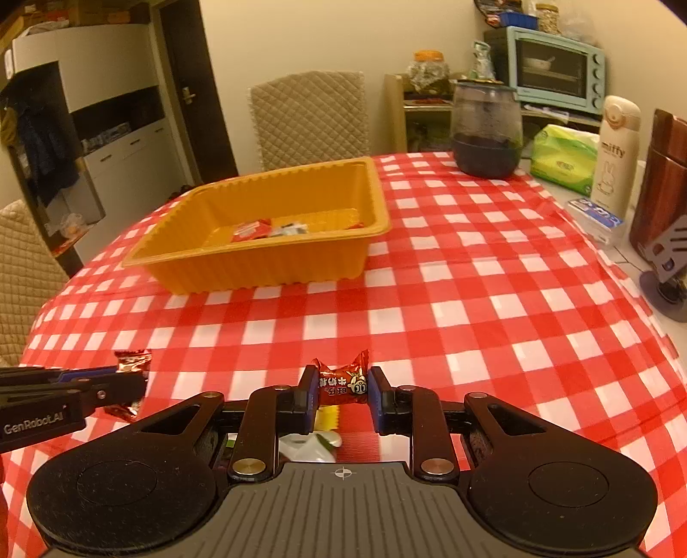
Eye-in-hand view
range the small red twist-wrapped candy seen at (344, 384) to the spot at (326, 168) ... 14 inches
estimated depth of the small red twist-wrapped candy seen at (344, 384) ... 5 inches
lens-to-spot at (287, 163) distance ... 45 inches
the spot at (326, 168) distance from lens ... 16 inches
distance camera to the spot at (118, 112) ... 75 inches
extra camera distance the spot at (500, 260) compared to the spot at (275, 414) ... 9 inches
